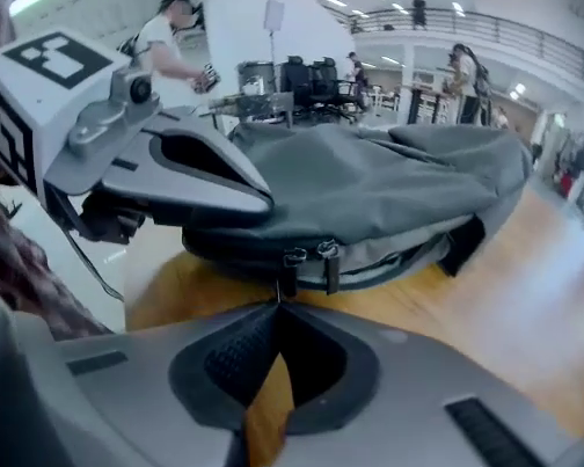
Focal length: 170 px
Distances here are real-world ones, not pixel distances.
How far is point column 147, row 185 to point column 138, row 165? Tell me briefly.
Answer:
Around 0.6 inches.
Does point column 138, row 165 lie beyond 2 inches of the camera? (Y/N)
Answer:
Y
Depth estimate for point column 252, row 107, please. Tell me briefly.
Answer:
The depth is 43.2 inches.
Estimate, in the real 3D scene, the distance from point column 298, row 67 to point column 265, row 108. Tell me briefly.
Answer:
Approximately 85.2 inches.
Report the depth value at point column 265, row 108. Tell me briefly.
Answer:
Estimated at 45.4 inches.
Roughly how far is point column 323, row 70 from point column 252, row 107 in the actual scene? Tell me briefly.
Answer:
Roughly 99.1 inches.
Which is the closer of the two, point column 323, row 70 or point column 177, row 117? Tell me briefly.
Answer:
point column 177, row 117
